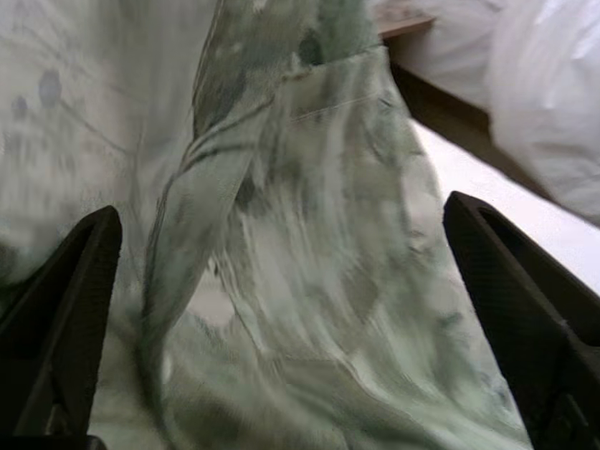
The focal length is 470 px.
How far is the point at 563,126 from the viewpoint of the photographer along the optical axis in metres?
0.88

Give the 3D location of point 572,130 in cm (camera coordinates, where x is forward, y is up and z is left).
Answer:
(87.6, 16.5, -46.8)

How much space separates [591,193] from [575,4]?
32.7 cm

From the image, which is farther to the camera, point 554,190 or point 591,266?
point 554,190

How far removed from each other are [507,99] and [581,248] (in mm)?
604

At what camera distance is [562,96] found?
87.4 cm

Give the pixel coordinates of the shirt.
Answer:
(327, 259)

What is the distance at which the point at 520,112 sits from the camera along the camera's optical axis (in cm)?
95.3

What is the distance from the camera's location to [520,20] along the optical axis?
0.96 m

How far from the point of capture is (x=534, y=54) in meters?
0.92

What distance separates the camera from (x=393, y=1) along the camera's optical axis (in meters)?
1.48

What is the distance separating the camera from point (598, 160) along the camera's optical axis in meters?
0.86

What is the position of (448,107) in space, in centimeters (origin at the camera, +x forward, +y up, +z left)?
(145.9, 34.8, -43.4)

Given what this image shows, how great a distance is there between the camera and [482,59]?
1207mm

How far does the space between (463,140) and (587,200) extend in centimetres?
57.9

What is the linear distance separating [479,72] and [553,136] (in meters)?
0.40
